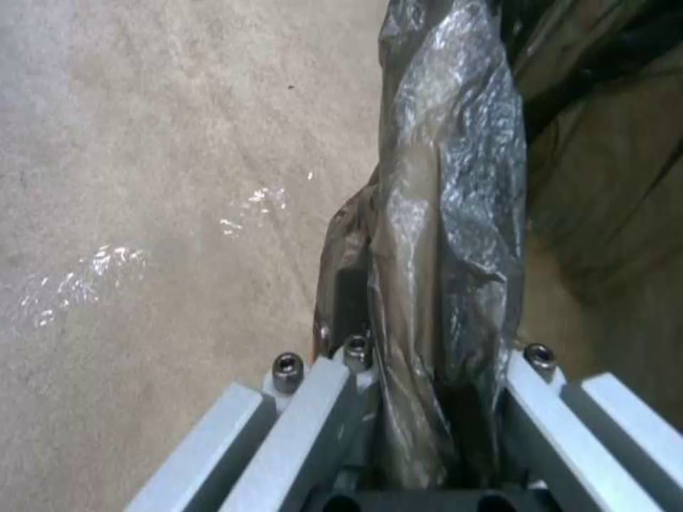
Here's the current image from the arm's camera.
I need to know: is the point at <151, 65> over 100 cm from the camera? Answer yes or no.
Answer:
No.
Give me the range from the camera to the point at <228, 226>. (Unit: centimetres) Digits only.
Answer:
46.7
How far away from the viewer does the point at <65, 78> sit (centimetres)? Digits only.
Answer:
44.5
